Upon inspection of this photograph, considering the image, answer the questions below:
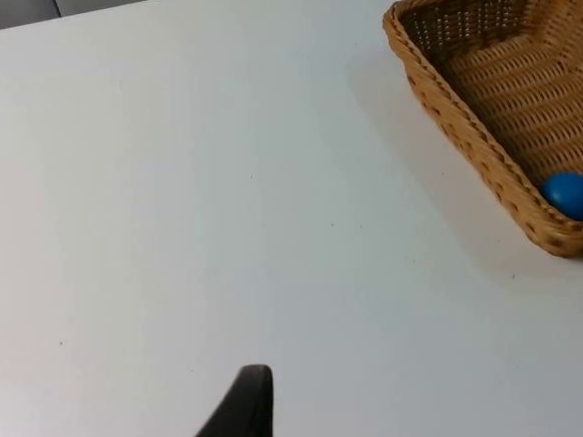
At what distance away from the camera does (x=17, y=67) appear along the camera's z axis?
64.8cm

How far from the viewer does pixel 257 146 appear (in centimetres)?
55.4

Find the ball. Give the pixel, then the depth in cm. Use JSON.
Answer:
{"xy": [570, 194], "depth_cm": 43.8}

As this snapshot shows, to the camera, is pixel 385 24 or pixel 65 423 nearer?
pixel 65 423

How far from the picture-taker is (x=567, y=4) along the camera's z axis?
0.579 metres

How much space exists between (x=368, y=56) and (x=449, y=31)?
84 mm

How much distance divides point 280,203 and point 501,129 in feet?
0.681

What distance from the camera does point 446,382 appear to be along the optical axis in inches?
15.81

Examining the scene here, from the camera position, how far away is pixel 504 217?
19.18 inches

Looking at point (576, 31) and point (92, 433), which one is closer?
point (92, 433)

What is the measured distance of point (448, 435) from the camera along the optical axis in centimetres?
38.0

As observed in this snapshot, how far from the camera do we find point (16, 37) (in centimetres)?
68.4

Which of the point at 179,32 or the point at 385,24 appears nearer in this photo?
the point at 385,24

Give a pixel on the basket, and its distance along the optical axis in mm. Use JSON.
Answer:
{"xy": [507, 101], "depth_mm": 564}

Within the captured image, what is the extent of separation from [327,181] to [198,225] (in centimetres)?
11.5

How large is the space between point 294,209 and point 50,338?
20.7 centimetres

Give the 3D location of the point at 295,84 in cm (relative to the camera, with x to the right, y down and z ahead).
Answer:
(0.4, -13.3, 60.8)

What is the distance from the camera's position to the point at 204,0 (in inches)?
28.08

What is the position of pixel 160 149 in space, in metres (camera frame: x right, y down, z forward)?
(-0.118, -0.062, 0.557)
